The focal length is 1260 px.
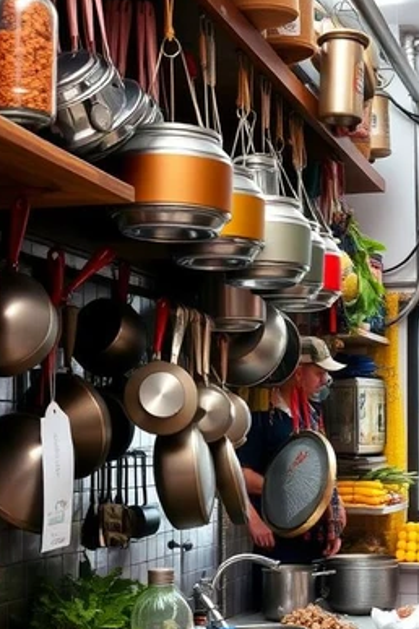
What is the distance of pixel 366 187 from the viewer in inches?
219

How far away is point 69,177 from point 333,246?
2076mm

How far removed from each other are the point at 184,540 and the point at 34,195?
7.64 ft

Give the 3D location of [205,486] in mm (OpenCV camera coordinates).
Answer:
(-13, 489, 3555)

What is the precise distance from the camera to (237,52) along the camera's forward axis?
3753 mm

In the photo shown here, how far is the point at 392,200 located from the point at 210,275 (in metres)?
2.94

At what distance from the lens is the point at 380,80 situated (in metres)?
6.12

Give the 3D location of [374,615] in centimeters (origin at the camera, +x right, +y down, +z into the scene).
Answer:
(72, 131, 535)

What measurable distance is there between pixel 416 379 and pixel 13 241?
420 cm

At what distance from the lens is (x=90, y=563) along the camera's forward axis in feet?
12.3

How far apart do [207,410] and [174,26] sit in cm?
109

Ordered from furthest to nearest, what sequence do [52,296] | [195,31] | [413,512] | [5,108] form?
[413,512]
[195,31]
[52,296]
[5,108]

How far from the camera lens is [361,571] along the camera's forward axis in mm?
5808

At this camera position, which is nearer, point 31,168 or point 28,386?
point 31,168

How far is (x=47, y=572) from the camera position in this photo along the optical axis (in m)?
3.48

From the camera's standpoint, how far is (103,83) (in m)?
2.57

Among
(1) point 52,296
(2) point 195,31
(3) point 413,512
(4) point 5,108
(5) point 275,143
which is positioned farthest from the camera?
(3) point 413,512

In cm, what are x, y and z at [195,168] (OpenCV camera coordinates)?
(-3, -33, 289)

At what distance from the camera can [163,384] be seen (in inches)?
136

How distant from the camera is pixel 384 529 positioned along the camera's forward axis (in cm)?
630

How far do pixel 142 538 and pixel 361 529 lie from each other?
2.55m

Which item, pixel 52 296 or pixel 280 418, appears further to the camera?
pixel 280 418

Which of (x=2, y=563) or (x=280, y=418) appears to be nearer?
(x=2, y=563)
